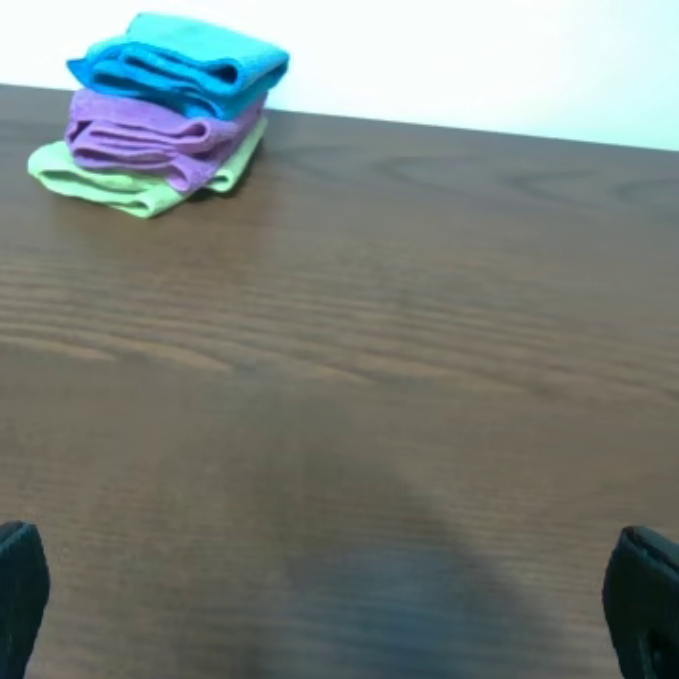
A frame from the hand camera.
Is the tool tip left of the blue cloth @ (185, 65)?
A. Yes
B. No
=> B
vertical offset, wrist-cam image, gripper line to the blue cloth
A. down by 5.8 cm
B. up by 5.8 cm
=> B
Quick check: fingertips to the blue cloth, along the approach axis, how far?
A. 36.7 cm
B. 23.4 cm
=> A
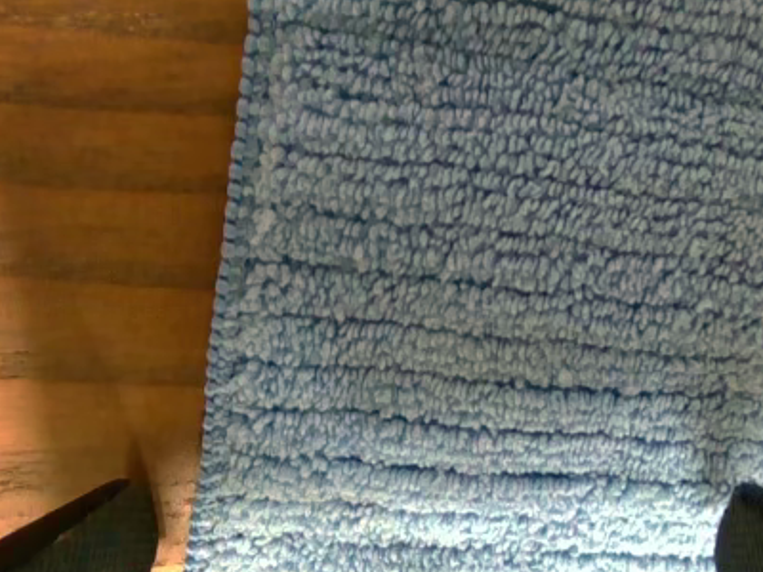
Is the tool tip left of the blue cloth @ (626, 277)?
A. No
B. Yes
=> B
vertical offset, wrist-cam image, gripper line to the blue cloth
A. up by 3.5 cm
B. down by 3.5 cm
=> A
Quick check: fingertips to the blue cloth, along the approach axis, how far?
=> 1.2 cm.
